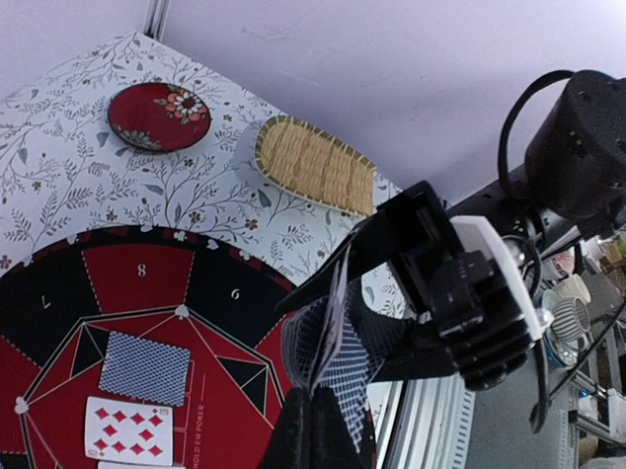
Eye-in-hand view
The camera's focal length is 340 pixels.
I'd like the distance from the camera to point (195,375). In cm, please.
Somewhere near 30.7 centimeters.
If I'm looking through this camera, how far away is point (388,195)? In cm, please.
Approximately 60.9 centimeters.
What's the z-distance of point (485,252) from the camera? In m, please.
I'd say 0.110 meters.
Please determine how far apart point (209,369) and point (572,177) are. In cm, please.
Approximately 34.1 centimeters.
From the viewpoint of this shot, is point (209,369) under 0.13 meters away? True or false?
False.
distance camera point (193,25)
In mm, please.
The depth is 574 millimeters.
